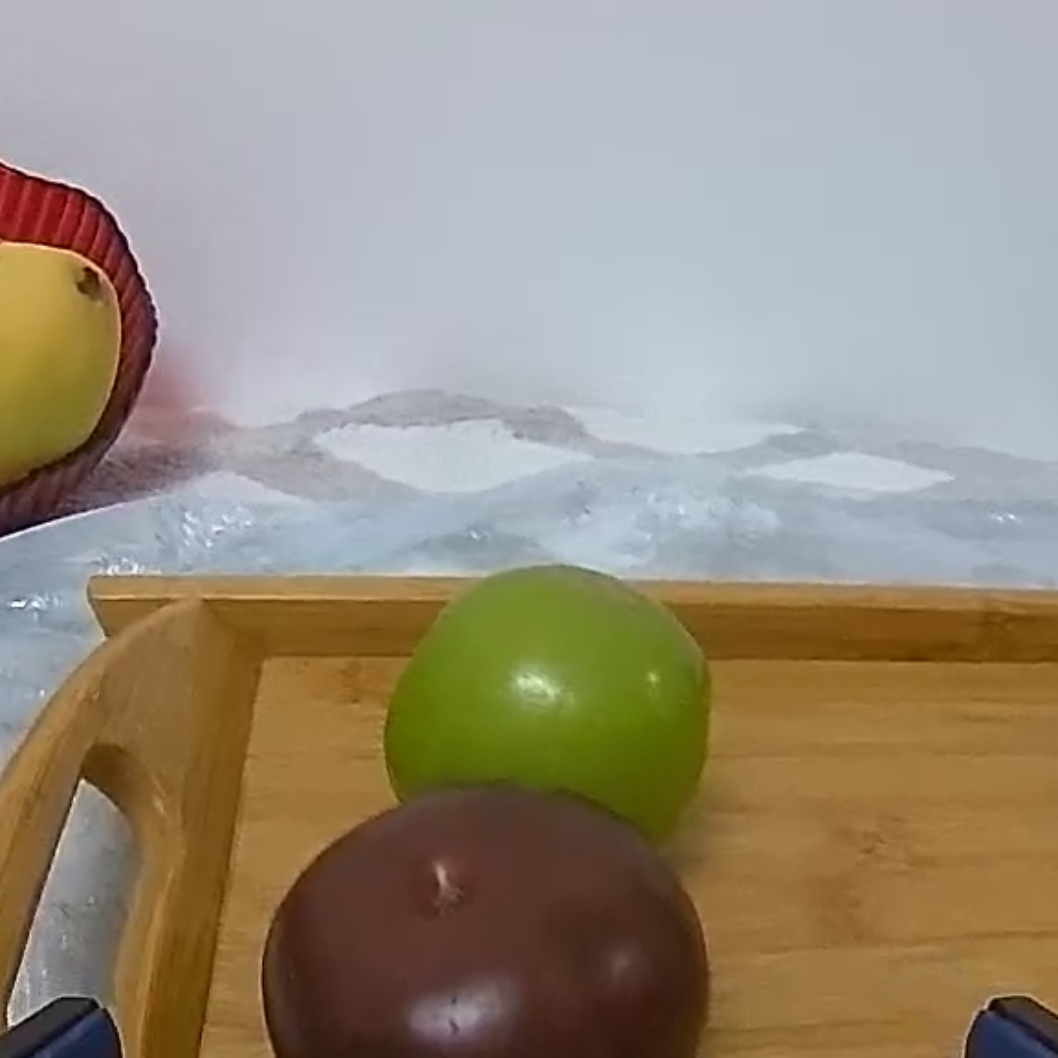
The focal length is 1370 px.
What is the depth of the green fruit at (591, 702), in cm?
24.4
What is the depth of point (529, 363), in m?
0.613
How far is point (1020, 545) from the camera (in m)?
0.458
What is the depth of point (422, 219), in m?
0.576
